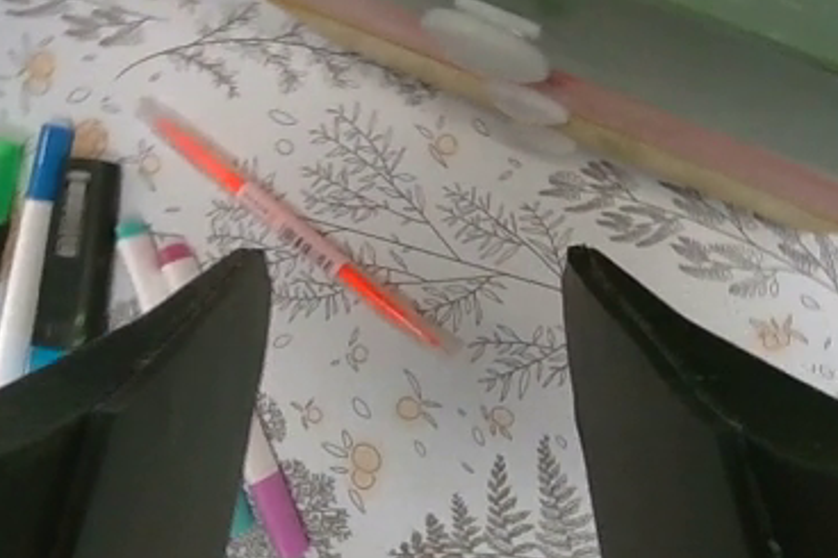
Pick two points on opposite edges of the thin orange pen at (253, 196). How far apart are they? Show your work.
True size ≈ 15.2 cm
Opposite edges: (139, 104), (441, 349)
Apparent size = √((441 - 139)² + (349 - 104)²) = 389 px
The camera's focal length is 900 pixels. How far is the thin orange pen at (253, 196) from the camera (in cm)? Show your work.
Distance = focal length · true size / apparent size = 900 · 15.2 / 389 = 35.2 cm
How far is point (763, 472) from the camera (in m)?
0.064
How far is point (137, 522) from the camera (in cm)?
8.5
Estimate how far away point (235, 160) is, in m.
0.345
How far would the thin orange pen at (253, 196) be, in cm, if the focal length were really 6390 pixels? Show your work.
Distance = focal length · true size / apparent size = 6390 · 15.2 / 389 = 249.7 cm
